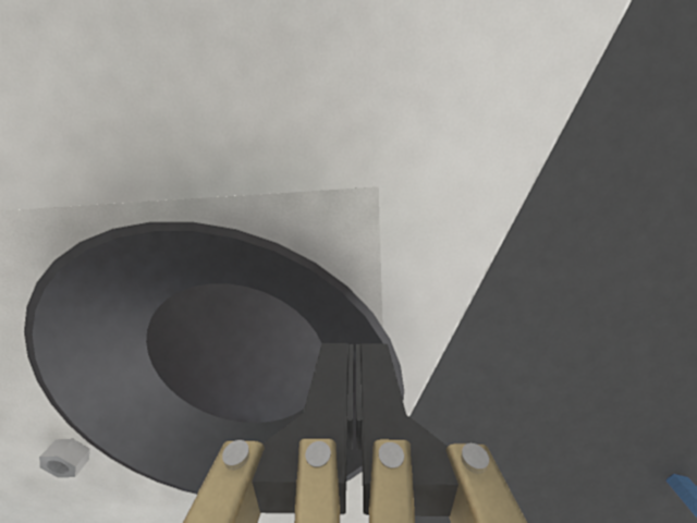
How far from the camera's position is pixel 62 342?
12.0 cm

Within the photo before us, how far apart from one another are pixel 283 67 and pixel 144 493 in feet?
0.850

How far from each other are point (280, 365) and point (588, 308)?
1296 millimetres

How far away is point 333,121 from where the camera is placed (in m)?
0.099

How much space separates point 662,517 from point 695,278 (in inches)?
58.87

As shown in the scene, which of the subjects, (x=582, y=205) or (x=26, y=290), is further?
(x=582, y=205)

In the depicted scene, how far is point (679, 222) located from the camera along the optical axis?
93.8 cm

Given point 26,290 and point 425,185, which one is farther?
point 26,290

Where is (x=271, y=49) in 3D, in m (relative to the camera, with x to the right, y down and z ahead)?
(-0.023, -0.064, 0.092)

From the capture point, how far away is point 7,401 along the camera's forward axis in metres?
0.165

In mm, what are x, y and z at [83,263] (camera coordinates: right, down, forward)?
(-87, 1, 100)

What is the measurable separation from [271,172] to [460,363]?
1.277 meters

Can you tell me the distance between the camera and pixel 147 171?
0.109 m

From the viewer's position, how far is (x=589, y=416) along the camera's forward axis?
1.310 m

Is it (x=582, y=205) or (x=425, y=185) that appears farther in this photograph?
(x=582, y=205)

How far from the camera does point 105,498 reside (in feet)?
0.663

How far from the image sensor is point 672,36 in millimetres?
744
